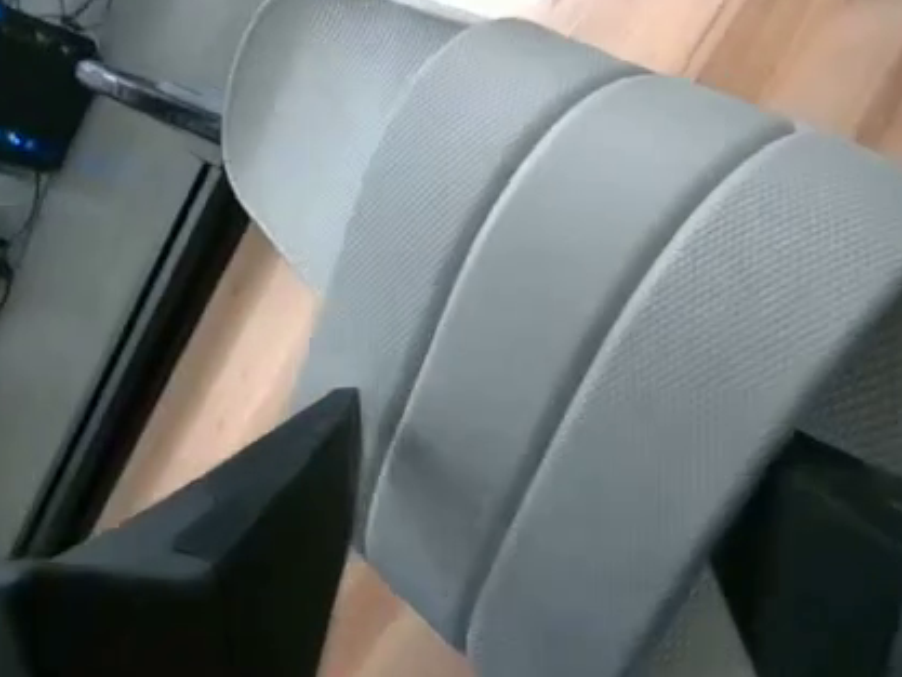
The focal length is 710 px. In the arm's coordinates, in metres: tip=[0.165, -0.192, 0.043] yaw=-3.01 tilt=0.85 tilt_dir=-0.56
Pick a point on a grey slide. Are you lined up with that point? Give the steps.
Grey slide: at (643, 282)
Where the gripper would land if lowered straight down: (529, 413)
Gap right in the picture ≈ 0.023 m
Gap up in the picture ≈ 0.017 m
Picture right, in the arm's axes = (cos(yaw), sin(yaw)) = (cos(-3.01), sin(-3.01)) = (-0.991, -0.131)
Picture up, in the arm's axes = (-sin(yaw), cos(yaw)) = (0.131, -0.991)
Move = gap right × picture right + gap up × picture up = 0.023 × (-0.991, -0.131) + 0.017 × (0.131, -0.991) = (-0.021, -0.020) m
Target = tip + move = (0.165, -0.192) + (-0.021, -0.020) = (0.144, -0.212) m
Distance to move = √((-0.021)² + (-0.020)²) = 0.029 m
Lined up (within 0.02 m)? 0.029 ≥ 0.02, so no
